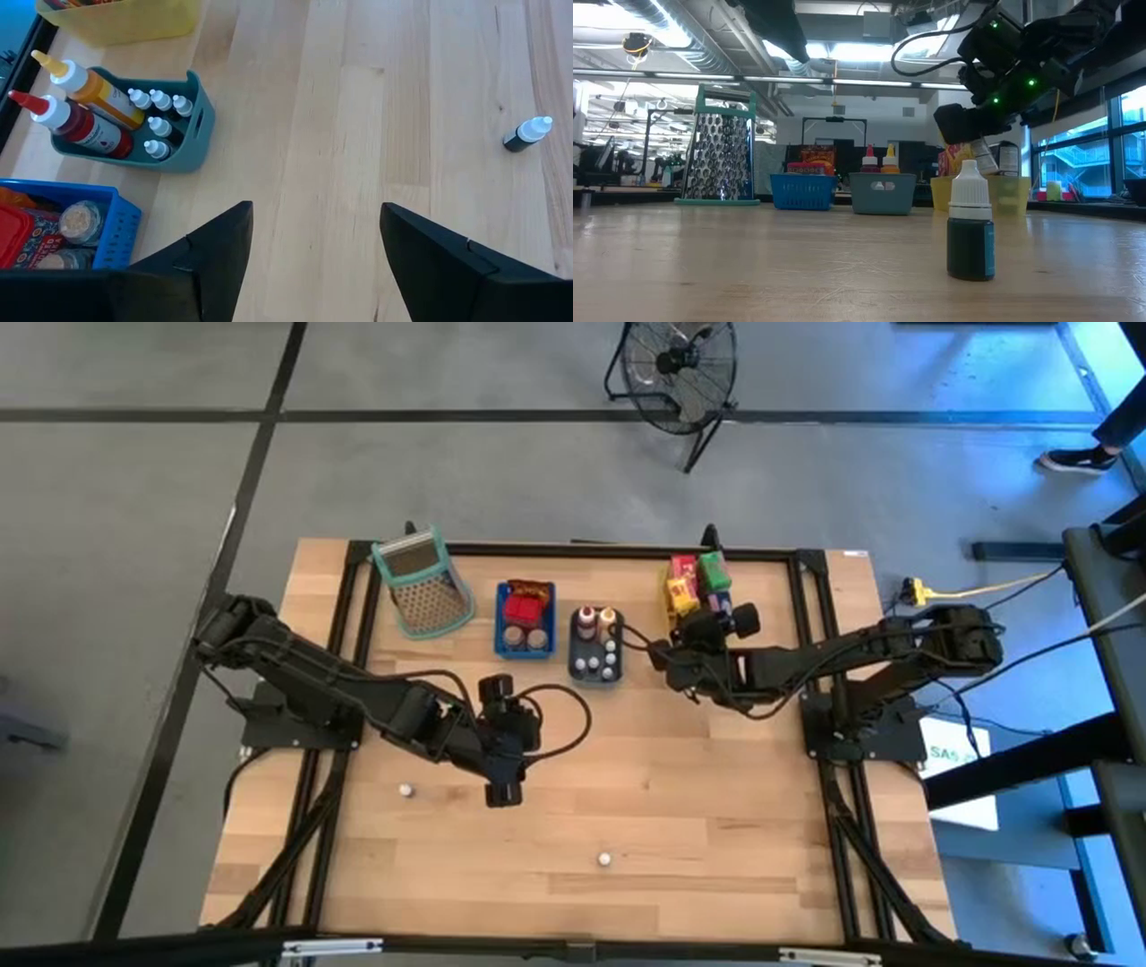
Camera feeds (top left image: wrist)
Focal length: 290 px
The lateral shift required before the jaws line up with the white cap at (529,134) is 18.9 cm right.
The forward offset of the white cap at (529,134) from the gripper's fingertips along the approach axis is 13.6 cm.
